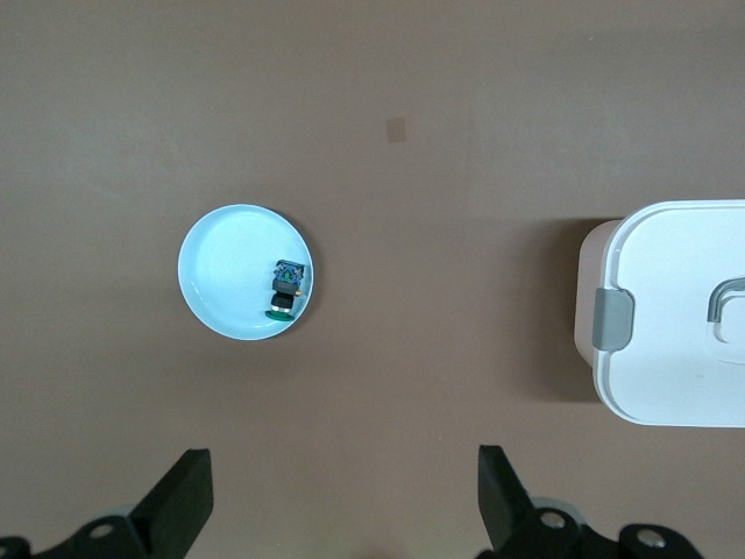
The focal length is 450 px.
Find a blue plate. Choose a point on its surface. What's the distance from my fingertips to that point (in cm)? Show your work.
Where the fingertips would meet: pixel (347, 455), depth ~ 16.4 cm
Blue plate: pixel (231, 249), depth ~ 61.5 cm
Ahead = object depth - fingertip depth = 61.5 - 16.4 = 45.1 cm
Right of the fingertips ~ -18.8 cm
Down from the fingertips ~ -11.0 cm
Total distance = sqrt(ahead**2 + right**2 + down**2) = sqrt(45.1**2 + (-18.8)**2 + (-11.0)**2) = 50.1 cm
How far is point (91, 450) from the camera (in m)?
0.679
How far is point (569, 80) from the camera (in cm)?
56.3
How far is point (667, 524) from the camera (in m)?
0.657
